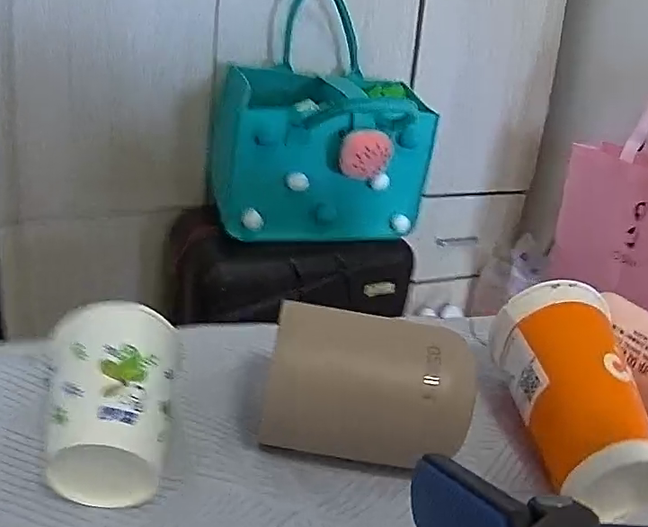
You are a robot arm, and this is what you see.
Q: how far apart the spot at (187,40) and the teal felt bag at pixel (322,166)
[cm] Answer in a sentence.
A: The direct distance between the spot at (187,40) and the teal felt bag at pixel (322,166) works out to 27.1 cm.
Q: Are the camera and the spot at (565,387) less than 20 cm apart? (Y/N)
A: N
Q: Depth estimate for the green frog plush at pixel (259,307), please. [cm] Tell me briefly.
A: There isn't a green frog plush in this view.
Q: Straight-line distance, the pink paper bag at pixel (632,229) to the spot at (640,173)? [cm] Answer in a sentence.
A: A string stretched from the pink paper bag at pixel (632,229) to the spot at (640,173) would measure 9.2 cm.
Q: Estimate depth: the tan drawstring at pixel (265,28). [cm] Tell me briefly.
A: I don't see any tan drawstring in this image.
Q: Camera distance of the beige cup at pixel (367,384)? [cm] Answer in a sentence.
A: In camera coordinates, the beige cup at pixel (367,384) has a depth of 31.4 cm.
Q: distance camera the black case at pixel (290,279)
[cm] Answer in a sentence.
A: The black case at pixel (290,279) has a depth from the camera of 90.9 cm.
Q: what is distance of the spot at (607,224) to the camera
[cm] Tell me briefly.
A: The spot at (607,224) sits 107.3 cm from the camera.
